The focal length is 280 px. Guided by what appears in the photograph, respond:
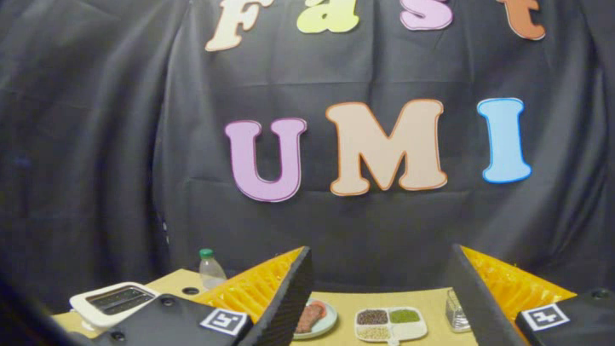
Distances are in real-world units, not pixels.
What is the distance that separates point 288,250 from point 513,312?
91.5 centimetres

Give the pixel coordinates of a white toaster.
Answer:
(114, 302)

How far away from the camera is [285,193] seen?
36.71 inches

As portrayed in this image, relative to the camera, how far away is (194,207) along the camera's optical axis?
1016 millimetres

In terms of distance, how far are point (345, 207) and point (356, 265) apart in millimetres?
229

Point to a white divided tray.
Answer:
[391,325]

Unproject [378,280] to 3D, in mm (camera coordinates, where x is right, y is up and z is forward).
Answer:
(211, -420, 856)

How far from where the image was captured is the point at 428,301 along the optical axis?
2.220 feet

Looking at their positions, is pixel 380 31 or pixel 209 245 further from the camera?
pixel 209 245

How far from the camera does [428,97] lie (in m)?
0.796

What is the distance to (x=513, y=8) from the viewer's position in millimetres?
684

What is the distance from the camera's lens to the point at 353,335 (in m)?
0.552

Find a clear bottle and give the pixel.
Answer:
(210,268)

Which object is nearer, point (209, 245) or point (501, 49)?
point (501, 49)

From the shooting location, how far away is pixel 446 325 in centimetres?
52.4

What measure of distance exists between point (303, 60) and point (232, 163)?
0.480m

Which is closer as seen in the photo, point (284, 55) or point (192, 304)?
point (192, 304)

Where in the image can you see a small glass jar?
(457,311)

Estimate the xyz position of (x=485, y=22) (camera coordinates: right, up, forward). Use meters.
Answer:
(0.620, 0.634, 0.724)

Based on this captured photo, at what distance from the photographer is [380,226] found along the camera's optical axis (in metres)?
0.849

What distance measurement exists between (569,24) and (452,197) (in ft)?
3.270
